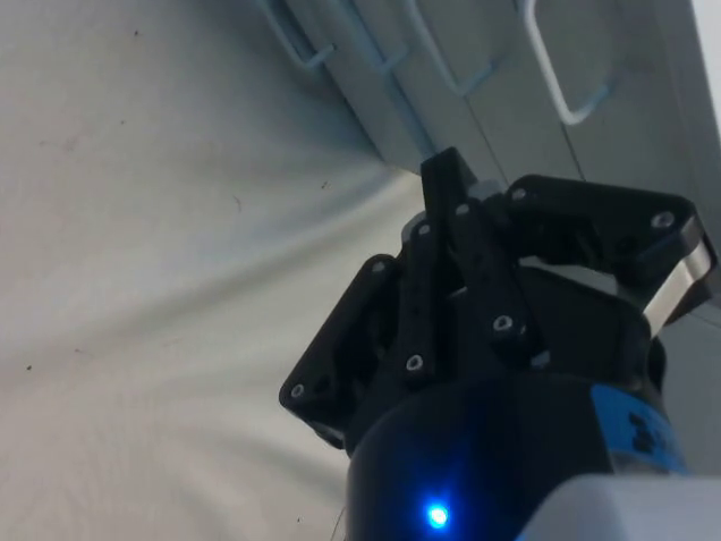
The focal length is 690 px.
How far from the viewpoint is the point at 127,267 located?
0.52 metres

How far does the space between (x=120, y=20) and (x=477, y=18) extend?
252 mm

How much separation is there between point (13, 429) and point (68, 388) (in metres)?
0.05

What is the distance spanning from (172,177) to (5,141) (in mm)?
111

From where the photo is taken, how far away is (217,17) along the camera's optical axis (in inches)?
19.22

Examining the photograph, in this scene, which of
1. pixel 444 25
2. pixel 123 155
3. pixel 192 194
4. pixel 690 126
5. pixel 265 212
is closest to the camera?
pixel 690 126

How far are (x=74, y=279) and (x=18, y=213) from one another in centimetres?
6.0

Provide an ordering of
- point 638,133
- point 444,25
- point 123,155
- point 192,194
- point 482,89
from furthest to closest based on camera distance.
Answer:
point 192,194 → point 123,155 → point 482,89 → point 444,25 → point 638,133

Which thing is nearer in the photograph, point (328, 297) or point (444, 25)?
point (444, 25)

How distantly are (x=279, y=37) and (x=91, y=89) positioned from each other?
5.07 inches

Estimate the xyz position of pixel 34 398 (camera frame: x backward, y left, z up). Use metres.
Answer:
(-0.514, 0.241, -0.095)

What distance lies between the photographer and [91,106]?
465mm

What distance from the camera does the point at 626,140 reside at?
0.32 metres

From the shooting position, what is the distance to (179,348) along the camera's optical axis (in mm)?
564

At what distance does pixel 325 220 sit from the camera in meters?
0.60

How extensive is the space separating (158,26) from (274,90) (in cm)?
9.6

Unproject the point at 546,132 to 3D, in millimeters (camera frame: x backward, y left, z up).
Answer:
(-365, -98, 73)

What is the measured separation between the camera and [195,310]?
56.0 cm

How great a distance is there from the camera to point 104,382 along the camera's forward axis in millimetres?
540

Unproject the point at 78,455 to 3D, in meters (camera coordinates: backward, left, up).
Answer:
(-0.550, 0.223, -0.147)

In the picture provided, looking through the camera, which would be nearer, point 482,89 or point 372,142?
point 482,89

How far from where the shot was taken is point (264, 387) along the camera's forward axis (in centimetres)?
62.4

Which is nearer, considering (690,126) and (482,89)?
(690,126)
